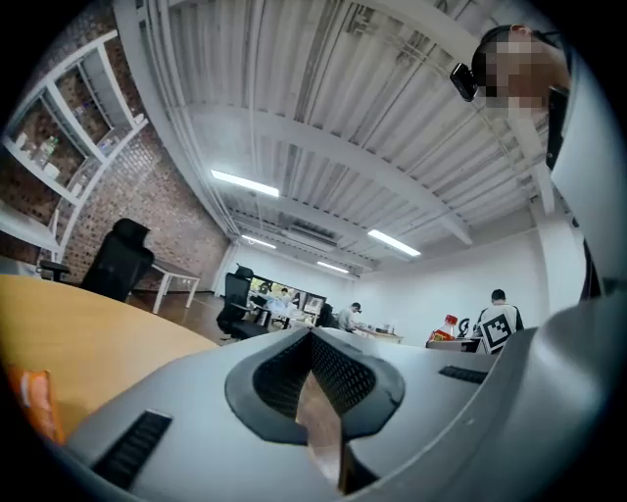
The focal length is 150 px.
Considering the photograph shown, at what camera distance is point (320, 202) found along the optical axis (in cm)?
292.7

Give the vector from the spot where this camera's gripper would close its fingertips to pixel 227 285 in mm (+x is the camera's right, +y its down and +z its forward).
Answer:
(-968, 353, 1412)

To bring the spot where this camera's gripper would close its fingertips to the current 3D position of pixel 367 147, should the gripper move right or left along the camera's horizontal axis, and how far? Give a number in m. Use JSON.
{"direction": "right", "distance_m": 0.675}

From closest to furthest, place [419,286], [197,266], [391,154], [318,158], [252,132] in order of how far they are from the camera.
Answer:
[252,132] → [391,154] → [318,158] → [419,286] → [197,266]

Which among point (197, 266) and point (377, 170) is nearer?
point (377, 170)

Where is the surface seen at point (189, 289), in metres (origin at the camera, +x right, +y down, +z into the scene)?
(-3.578, 1.159, 3.514)

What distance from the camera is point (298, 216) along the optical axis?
10.104 feet

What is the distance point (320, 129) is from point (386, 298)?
4366 millimetres

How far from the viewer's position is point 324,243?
4044 millimetres

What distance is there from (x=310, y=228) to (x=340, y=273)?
8.231 ft

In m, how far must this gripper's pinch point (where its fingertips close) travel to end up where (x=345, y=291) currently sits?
6.12

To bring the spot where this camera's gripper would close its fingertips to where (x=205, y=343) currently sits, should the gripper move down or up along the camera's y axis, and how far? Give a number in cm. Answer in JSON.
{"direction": "down", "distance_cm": 35.8}

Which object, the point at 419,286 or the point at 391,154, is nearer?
the point at 391,154

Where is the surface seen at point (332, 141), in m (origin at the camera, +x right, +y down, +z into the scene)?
(0.234, -1.284, 1.526)

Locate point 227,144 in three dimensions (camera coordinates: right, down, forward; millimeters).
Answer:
(-1433, -1778, 1993)

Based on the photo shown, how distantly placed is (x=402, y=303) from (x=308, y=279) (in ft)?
11.12

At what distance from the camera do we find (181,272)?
2.32 meters

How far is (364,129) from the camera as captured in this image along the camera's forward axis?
136.7cm

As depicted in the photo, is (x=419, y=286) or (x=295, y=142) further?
(x=419, y=286)

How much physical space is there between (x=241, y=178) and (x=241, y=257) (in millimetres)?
4091

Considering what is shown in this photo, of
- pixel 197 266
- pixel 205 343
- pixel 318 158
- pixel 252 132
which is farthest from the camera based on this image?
pixel 197 266

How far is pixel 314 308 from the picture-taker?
6268 mm

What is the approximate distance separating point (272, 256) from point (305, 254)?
4.042 ft

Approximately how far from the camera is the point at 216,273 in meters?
5.32

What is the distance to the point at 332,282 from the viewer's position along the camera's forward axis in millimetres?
5823

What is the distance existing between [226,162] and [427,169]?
3.37 m

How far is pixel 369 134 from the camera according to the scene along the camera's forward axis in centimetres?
138.7
